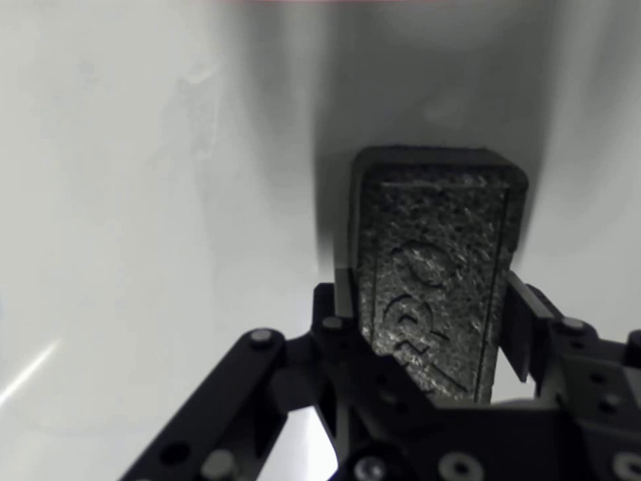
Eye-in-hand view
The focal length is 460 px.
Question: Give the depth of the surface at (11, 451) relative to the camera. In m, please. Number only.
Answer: 0.193

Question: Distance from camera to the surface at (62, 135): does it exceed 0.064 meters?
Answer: Yes

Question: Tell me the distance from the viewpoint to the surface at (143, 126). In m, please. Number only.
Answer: 0.145

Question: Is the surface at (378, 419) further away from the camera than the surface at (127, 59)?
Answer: No

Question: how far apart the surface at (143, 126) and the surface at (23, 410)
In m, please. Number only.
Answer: 0.128

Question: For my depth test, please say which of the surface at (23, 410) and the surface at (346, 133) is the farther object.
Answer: surface at (23, 410)

